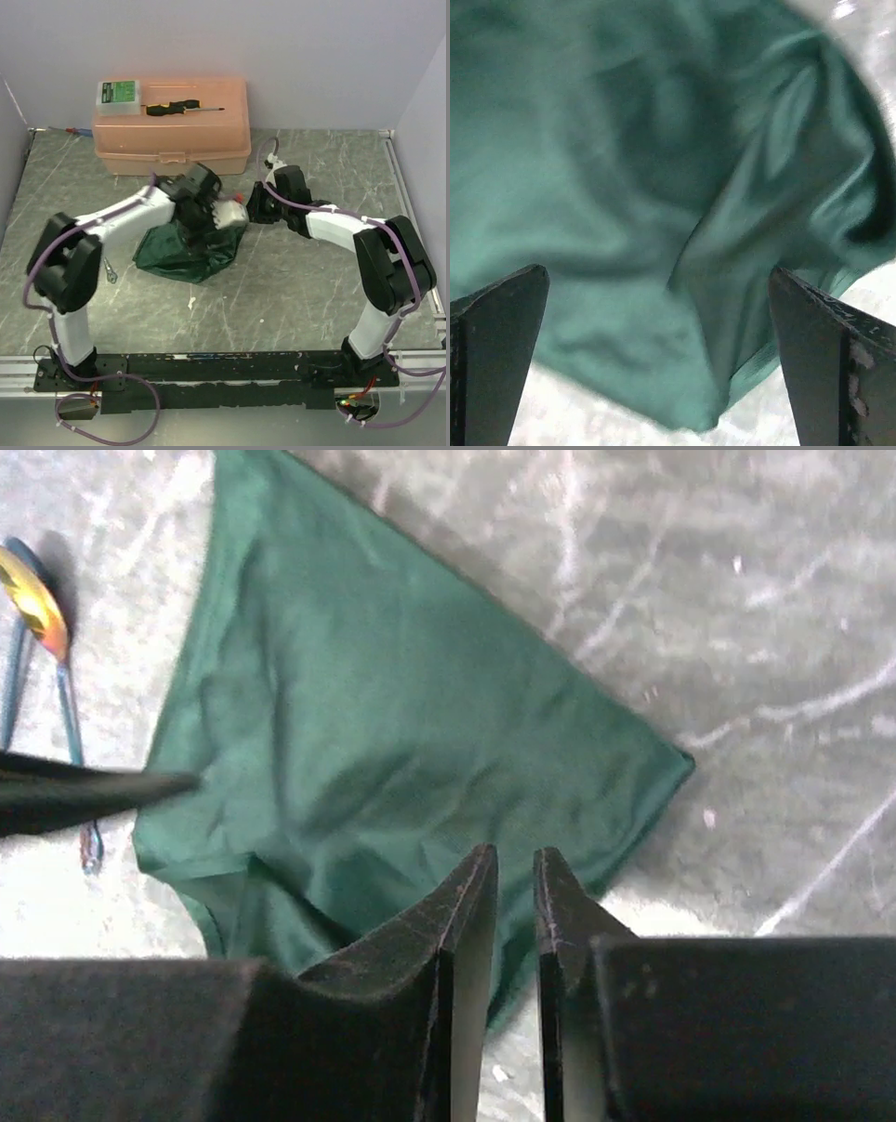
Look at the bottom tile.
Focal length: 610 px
Operator: Work out how far left or right the gold-headed utensil located at 30,601 is from the claw.
Robot: To line the gripper up with the gold-headed utensil located at 30,601, it needs to move 30.7 cm left.
Operator: how much further forward from the gripper tips to the gold-headed utensil located at 30,601
Robot: The gripper's remaining advance to be level with the gold-headed utensil located at 30,601 is 23.9 cm.
